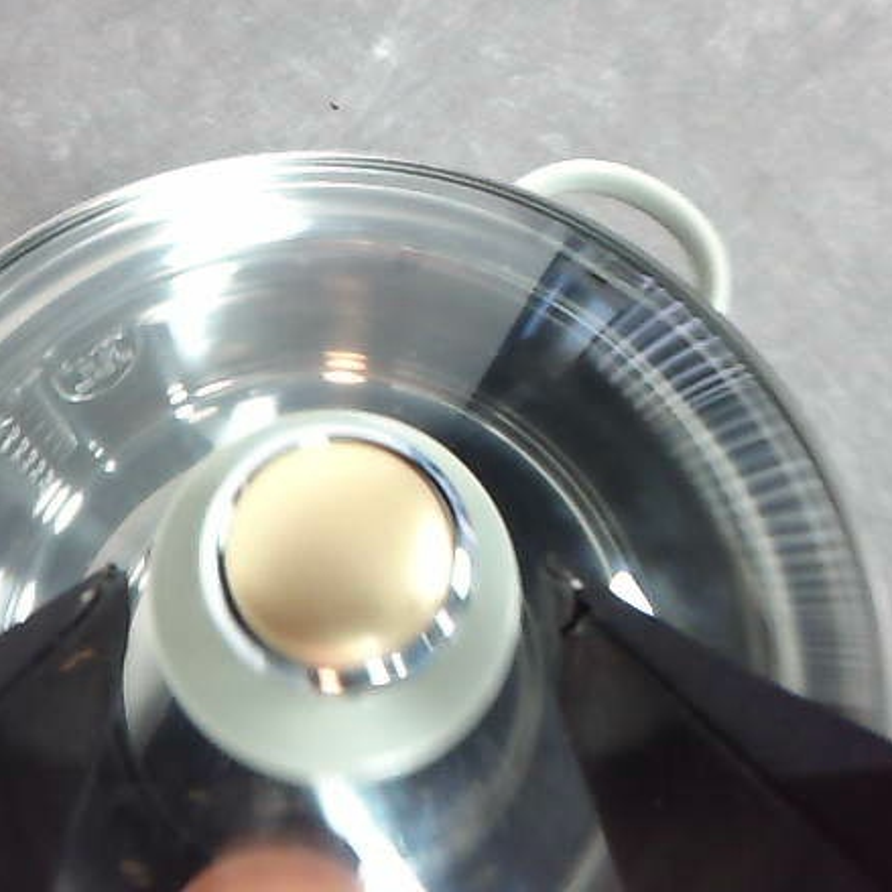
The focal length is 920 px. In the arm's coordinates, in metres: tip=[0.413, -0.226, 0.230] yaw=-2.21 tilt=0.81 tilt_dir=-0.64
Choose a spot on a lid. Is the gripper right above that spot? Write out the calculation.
Lid: at (289, 385)
Spot straight below the gripper: (333, 619)
Offset right in the picture ≈ -0.014 m
Offset up in the picture ≈ 0.099 m
Picture right, in the arm's axes = (cos(yaw), sin(yaw)) = (cos(-2.21), sin(-2.21)) = (-0.597, -0.803)
Picture up, in the arm's axes = (-sin(yaw), cos(yaw)) = (0.803, -0.597)
Move = offset right · picture right + offset up · picture up = -0.014 · (-0.597, -0.803) + 0.099 · (0.803, -0.597) = (0.088, -0.048) m
Goal = tip + move = (0.413, -0.226) + (0.088, -0.048) = (0.501, -0.274) m
Distance to move = √(0.088² + (-0.048)²) = 0.100 m
Lined up (within 0.02 m)? 0.100 ≥ 0.02, so no
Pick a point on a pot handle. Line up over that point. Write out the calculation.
Pot handle: at (584, 175)
Spot straight below the gripper: (333, 619)
Offset right in the picture ≈ 0.074 m
Offset up in the picture ≈ 0.145 m
Picture right, in the arm's axes = (cos(yaw), sin(yaw)) = (cos(-2.21), sin(-2.21)) = (-0.597, -0.803)
Picture up, in the arm's axes = (-sin(yaw), cos(yaw)) = (0.803, -0.597)
Move = offset right · picture right + offset up · picture up = 0.074 · (-0.597, -0.803) + 0.145 · (0.803, -0.597) = (0.072, -0.146) m
Goal = tip + move = (0.413, -0.226) + (0.072, -0.146) = (0.485, -0.372) m
Distance to move = √(0.072² + (-0.146)²) = 0.163 m
Lined up before moving (within 0.02 m)? 0.163 ≥ 0.02, so no
